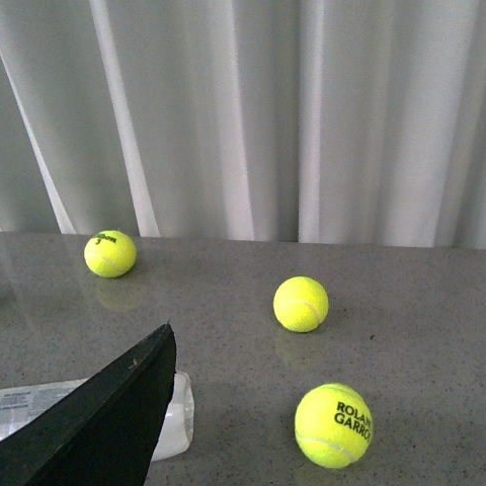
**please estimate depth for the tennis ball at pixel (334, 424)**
328 millimetres

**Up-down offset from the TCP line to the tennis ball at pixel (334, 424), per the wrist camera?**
down 219 millimetres

